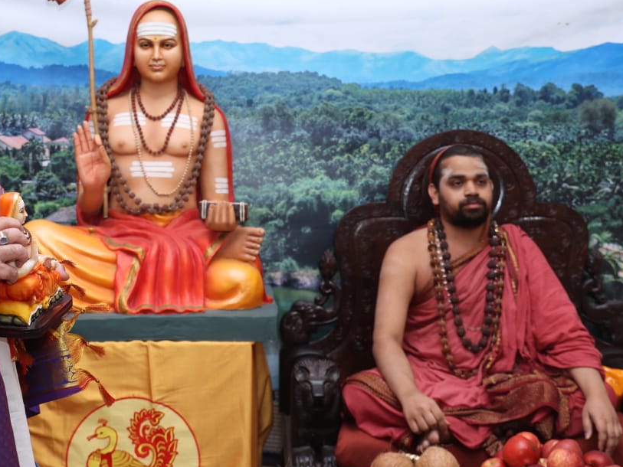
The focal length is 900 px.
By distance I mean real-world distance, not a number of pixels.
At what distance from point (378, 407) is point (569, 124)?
75.4 inches

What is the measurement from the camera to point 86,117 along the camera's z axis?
12.9ft

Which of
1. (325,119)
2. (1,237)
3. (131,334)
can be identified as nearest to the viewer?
(1,237)

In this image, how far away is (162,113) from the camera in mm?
4009

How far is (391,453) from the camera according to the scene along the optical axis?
2.91 metres

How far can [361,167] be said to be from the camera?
4.66 m

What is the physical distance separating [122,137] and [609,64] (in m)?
2.46

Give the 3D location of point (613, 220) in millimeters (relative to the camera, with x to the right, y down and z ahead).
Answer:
(1532, -70, 4718)

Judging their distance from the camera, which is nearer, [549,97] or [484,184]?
[484,184]

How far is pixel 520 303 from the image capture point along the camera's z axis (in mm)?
3921

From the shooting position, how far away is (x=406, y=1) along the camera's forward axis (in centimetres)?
455

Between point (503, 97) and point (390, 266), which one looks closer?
point (390, 266)

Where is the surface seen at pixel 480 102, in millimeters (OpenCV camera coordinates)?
(856, -671, 4659)

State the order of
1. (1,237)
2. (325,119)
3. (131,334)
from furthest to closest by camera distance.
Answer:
(325,119)
(131,334)
(1,237)

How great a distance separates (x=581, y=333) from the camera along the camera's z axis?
386cm

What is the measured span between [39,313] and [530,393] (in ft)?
7.55

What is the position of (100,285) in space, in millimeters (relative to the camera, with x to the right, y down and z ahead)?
(-875, 219, 3707)

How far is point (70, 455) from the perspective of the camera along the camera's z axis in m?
3.56

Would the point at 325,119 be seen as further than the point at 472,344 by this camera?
Yes

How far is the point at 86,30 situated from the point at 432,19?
1.75 m

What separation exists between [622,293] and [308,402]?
1.93 m

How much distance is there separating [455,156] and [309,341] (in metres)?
1.05

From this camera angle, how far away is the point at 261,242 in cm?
425
